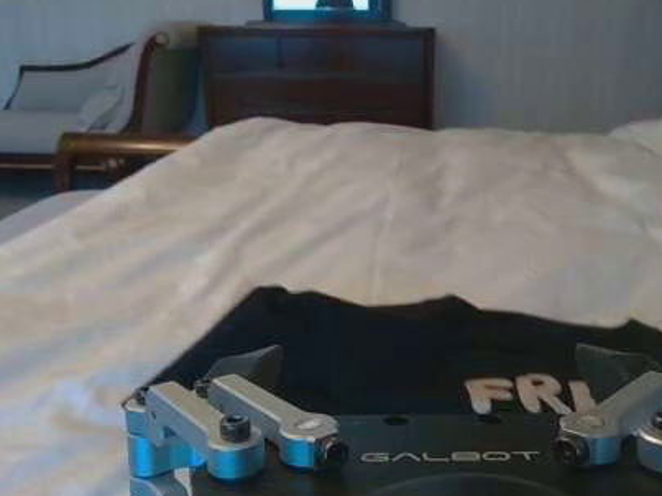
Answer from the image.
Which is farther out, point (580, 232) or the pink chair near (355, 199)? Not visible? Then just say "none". none
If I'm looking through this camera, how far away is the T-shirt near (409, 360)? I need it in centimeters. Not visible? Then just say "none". 49
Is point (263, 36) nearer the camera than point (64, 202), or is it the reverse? point (64, 202)
